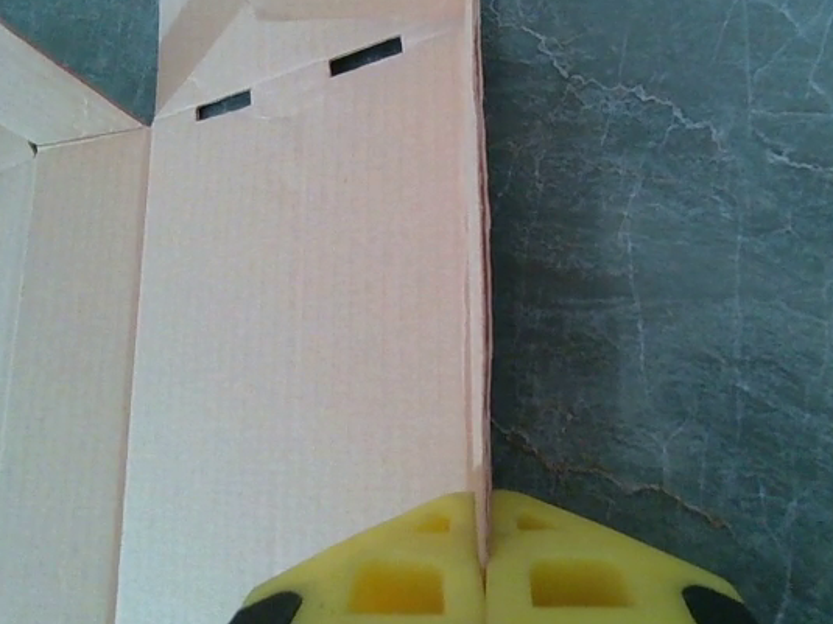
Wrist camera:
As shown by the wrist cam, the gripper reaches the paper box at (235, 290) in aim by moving up.
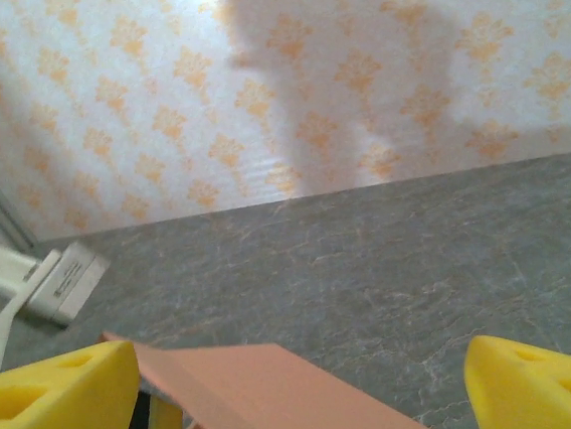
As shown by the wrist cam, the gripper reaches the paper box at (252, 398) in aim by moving down.
